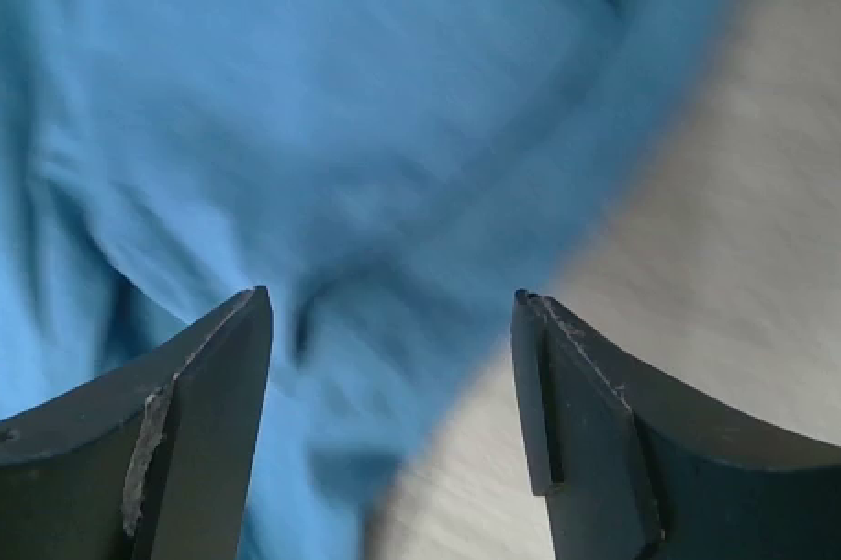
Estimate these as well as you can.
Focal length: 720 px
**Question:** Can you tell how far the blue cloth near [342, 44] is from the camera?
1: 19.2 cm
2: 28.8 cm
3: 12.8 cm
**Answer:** 1

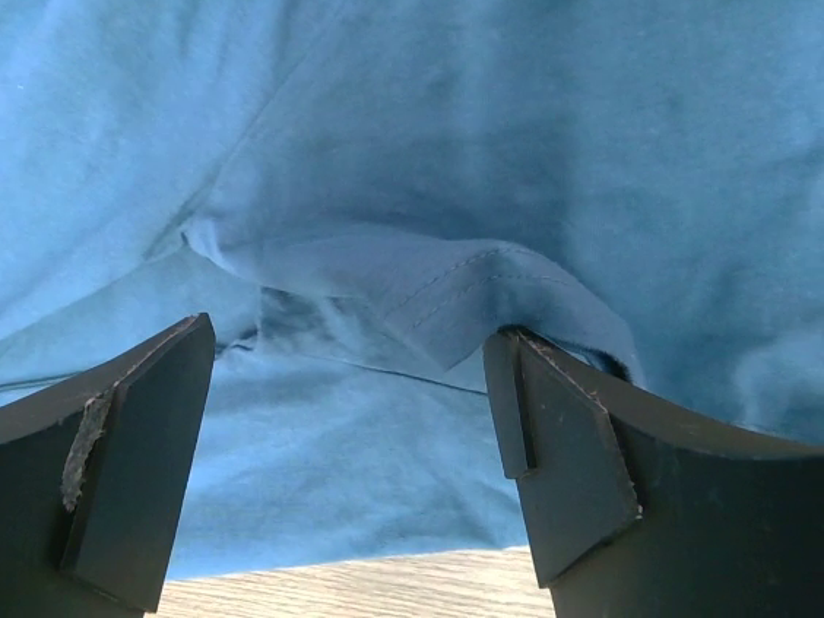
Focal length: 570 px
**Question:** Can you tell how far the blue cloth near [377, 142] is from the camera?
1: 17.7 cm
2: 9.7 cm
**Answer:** 1

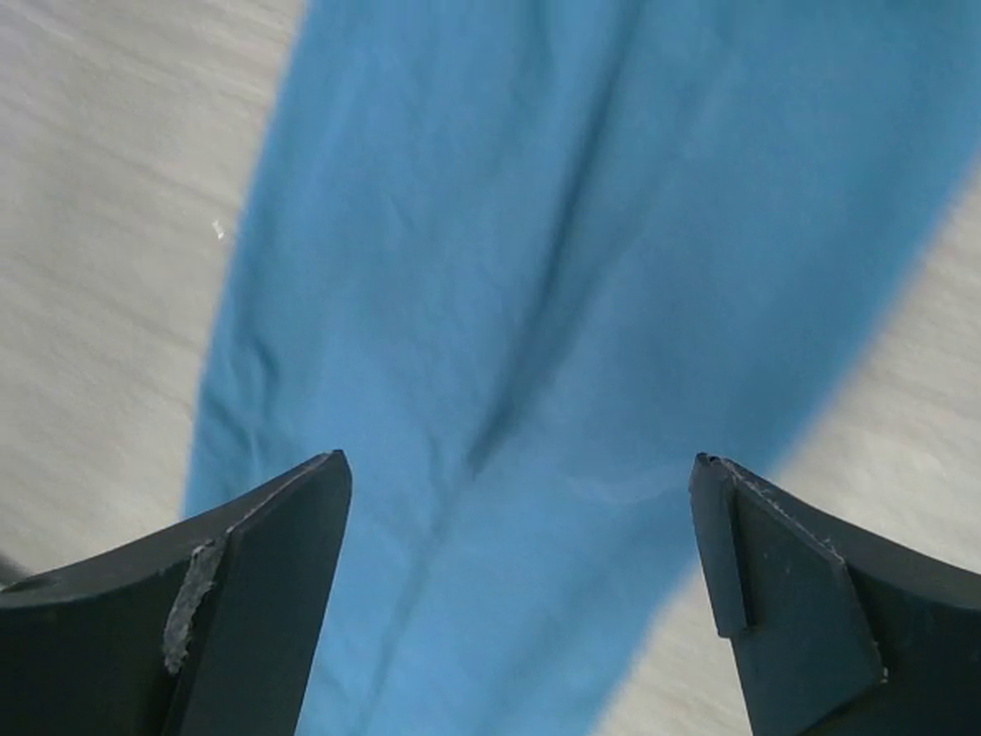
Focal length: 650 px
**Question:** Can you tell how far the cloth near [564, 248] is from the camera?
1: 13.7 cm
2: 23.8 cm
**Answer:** 2

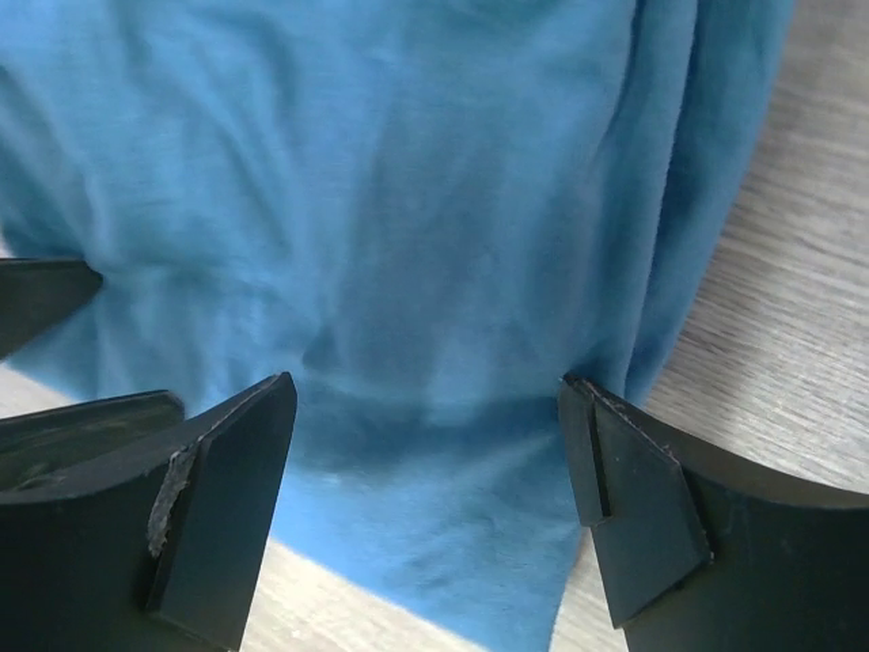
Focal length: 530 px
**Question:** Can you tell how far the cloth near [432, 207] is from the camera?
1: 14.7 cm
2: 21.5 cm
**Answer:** 1

